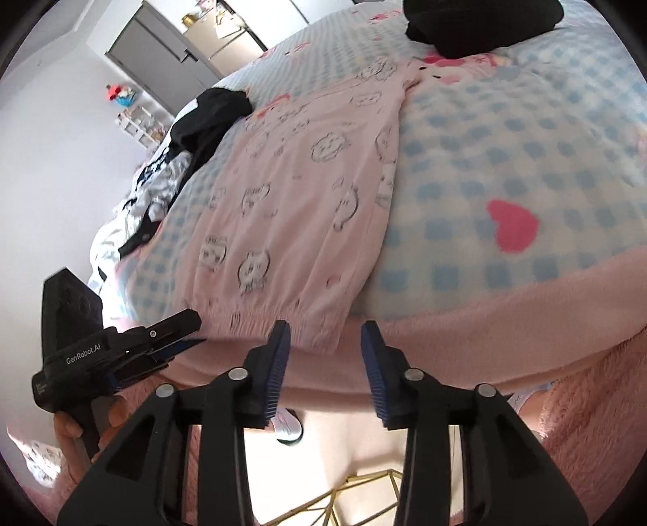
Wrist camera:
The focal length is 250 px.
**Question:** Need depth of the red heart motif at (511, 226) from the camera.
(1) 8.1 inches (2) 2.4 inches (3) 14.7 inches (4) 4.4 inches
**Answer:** 4

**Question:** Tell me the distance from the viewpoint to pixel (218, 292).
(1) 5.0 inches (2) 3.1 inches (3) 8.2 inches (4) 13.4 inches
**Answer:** 3

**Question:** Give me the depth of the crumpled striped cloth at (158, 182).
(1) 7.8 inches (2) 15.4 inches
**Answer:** 2

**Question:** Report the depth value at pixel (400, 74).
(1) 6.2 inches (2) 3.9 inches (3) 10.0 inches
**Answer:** 3

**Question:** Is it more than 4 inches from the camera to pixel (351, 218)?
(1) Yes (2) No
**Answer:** 1

